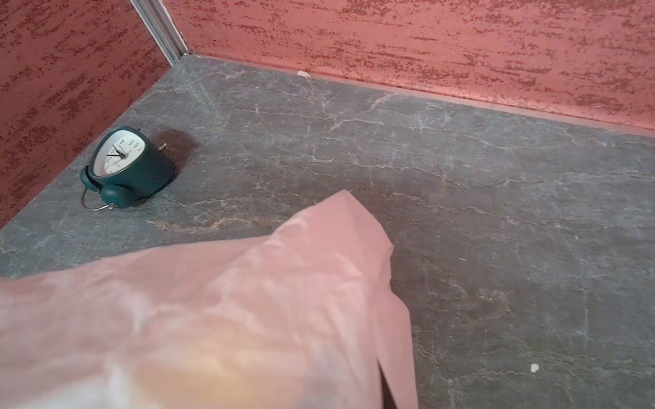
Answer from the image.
**Which has the lower depth value, the spot at (449, 331) or the spot at (122, 169)? Tell me briefly.**
Closer: the spot at (449, 331)

**Which has the lower depth value, the spot at (162, 84) or the spot at (654, 18)? Tell me briefly.**
Closer: the spot at (654, 18)

**Which has the lower depth value, the spot at (511, 212) or the spot at (222, 213)? Tell me briefly.**
Closer: the spot at (511, 212)

**How far is the spot at (431, 192) from me, looking through this camera? Tell me briefly.**
About 34.9 cm.

